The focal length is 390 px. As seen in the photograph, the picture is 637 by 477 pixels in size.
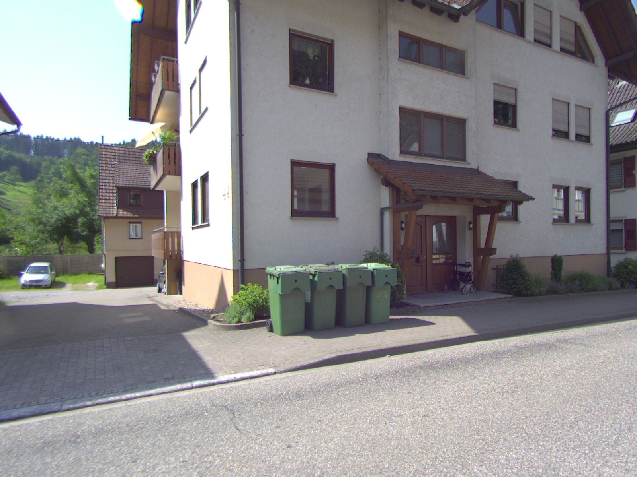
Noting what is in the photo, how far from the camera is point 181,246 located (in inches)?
518

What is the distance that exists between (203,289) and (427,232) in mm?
6186

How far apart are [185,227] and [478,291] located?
29.2ft

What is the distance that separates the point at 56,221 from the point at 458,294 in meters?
39.8

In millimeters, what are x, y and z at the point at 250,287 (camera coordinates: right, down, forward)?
(-1276, 889, 7323)

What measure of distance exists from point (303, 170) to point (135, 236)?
76.6ft

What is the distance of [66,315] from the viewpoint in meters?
9.49

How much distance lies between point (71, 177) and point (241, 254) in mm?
38467

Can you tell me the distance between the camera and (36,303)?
13.9 m

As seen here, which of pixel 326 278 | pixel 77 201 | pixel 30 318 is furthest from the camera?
pixel 77 201

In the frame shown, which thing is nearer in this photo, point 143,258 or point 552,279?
point 552,279

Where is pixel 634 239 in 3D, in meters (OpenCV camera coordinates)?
(15.32, 0.06, 18.94)

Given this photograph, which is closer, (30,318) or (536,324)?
(536,324)

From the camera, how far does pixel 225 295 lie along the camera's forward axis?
8315 mm

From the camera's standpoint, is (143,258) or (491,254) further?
(143,258)

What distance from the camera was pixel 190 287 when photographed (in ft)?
39.1

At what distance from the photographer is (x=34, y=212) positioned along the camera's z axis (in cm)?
3627

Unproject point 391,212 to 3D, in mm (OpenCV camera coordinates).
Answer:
(1778, -601, 9588)

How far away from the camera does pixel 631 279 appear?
1368cm

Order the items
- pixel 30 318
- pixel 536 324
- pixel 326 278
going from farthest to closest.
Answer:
pixel 30 318 → pixel 536 324 → pixel 326 278

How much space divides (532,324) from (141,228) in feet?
101

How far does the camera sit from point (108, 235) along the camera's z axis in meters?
30.8

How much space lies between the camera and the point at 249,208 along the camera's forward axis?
8278 millimetres
